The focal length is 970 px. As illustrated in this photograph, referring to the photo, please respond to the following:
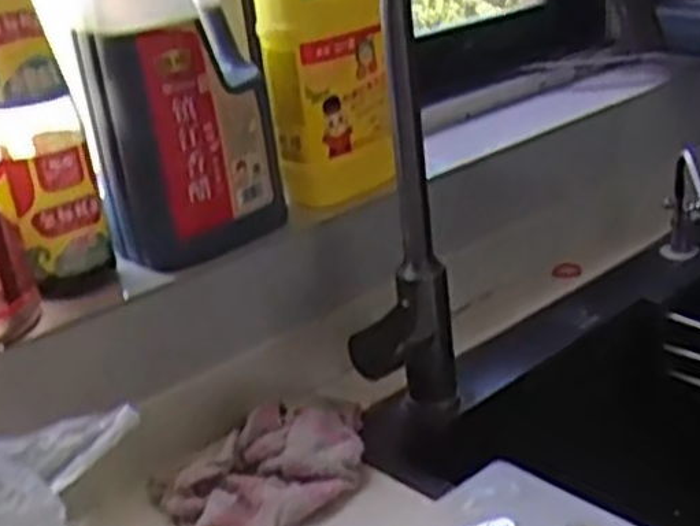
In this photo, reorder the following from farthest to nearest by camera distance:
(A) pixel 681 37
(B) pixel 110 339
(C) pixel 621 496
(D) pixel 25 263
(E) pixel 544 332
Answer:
(A) pixel 681 37, (C) pixel 621 496, (E) pixel 544 332, (B) pixel 110 339, (D) pixel 25 263

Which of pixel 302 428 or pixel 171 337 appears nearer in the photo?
pixel 302 428

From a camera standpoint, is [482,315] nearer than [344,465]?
No

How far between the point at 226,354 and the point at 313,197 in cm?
16.3

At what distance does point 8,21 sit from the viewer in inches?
27.42

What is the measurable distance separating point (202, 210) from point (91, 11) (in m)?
0.17

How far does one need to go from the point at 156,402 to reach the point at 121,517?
0.12 metres

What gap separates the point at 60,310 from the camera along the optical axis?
2.487ft

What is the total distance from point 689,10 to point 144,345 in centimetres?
76.0

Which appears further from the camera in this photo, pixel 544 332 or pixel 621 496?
pixel 621 496

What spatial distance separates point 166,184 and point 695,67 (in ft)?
2.53

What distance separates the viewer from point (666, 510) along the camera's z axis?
973 mm

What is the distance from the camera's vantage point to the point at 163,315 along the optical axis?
0.83 m

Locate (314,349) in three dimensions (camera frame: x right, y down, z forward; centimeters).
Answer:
(-3.2, 8.0, 88.7)

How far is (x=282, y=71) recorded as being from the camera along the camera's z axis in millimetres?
858

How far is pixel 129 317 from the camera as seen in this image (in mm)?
821

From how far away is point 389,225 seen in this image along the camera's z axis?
851 millimetres

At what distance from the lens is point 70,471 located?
0.53m

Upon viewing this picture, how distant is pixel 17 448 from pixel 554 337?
53.4cm

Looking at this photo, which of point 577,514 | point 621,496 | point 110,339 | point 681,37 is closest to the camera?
point 577,514

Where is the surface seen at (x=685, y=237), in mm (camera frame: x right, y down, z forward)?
(387, -30, 1089)

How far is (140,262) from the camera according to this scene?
2.676 ft

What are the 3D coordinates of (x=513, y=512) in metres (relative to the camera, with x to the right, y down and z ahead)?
(0.114, 0.175, 0.665)
